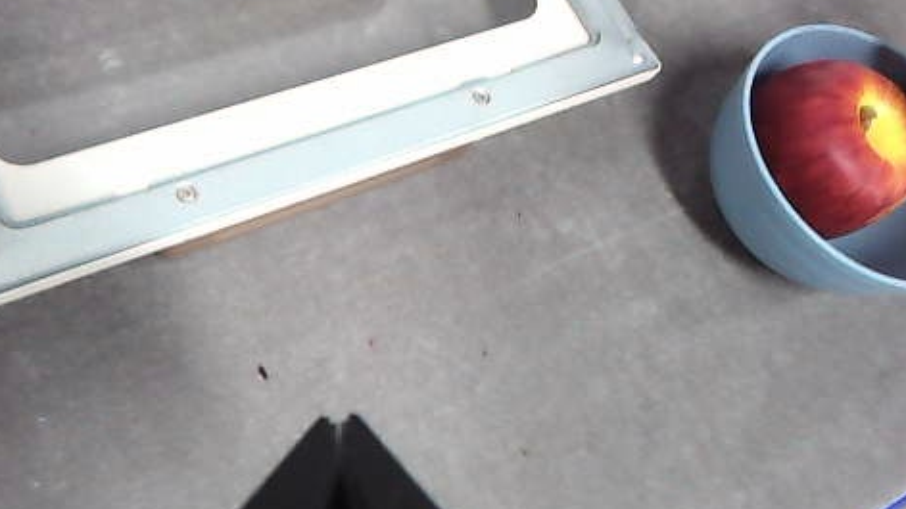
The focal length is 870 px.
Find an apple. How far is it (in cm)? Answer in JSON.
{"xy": [835, 127], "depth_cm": 35.3}
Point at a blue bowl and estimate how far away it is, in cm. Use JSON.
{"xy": [891, 256], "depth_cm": 38.2}
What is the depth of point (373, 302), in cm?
33.9
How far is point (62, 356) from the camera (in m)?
0.302
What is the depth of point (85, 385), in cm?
30.0
